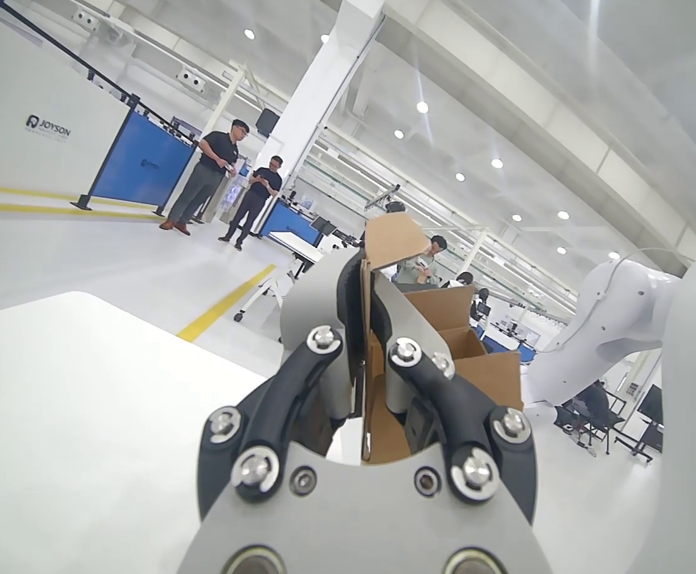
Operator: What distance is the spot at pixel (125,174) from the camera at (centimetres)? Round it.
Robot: 286 centimetres
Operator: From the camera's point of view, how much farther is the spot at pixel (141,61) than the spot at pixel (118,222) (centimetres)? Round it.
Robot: 158 centimetres
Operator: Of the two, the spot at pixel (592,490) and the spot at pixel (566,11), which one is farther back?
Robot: the spot at pixel (592,490)
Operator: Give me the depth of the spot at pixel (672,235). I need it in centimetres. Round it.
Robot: 333 centimetres
